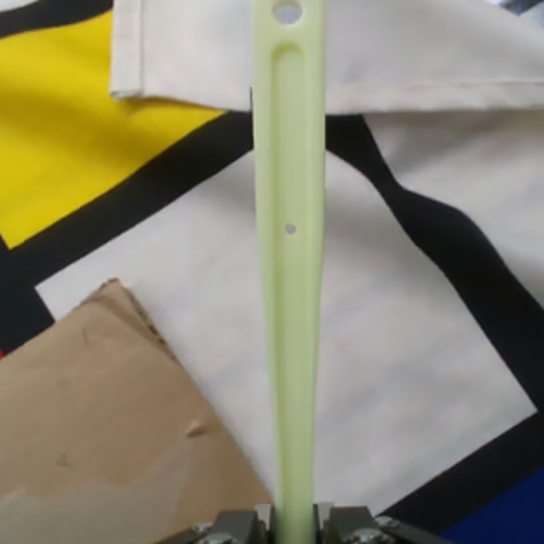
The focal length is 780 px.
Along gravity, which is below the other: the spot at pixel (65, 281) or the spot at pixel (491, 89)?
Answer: The spot at pixel (65, 281)
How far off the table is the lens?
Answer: 33.5cm
